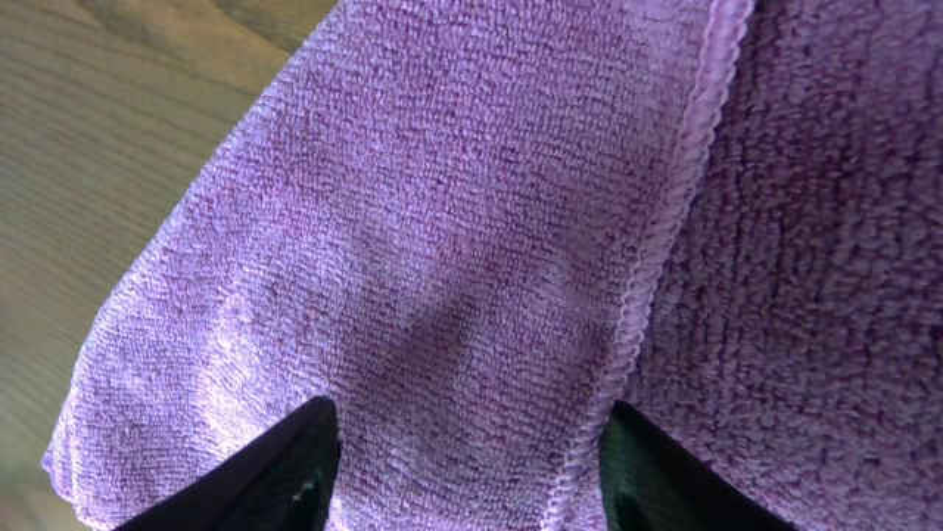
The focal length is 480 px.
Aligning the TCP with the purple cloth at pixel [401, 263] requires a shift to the left.
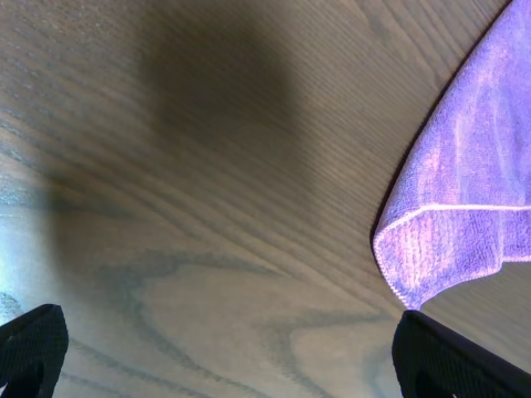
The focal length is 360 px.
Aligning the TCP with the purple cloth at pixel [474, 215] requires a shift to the right.
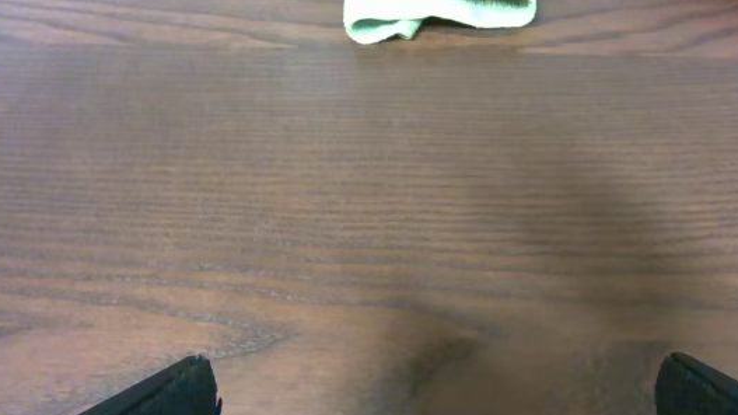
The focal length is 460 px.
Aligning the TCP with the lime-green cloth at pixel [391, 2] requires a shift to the left.
